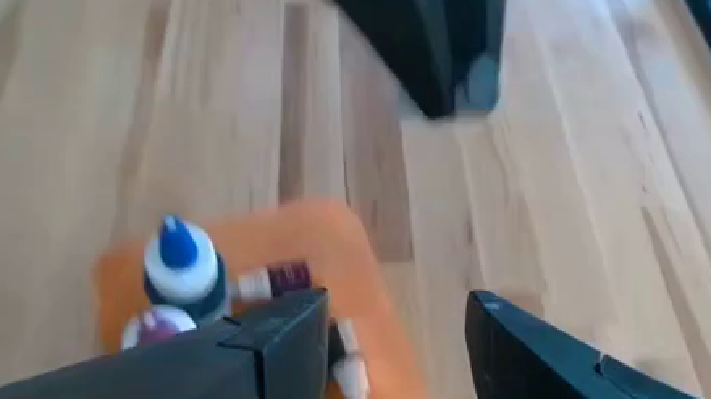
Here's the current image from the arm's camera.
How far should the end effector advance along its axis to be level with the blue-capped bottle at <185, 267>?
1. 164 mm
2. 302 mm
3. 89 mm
3
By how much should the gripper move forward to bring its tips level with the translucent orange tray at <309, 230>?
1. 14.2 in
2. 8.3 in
2
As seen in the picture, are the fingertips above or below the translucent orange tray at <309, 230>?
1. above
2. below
2
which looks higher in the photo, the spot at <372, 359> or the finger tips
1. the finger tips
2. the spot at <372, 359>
1
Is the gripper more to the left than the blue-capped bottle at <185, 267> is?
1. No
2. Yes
1
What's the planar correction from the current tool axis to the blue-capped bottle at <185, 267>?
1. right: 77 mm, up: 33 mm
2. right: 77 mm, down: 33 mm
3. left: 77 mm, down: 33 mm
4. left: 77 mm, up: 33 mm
3
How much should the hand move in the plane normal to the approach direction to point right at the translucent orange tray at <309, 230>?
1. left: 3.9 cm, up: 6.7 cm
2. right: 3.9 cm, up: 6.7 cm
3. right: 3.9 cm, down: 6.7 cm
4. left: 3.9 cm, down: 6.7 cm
4
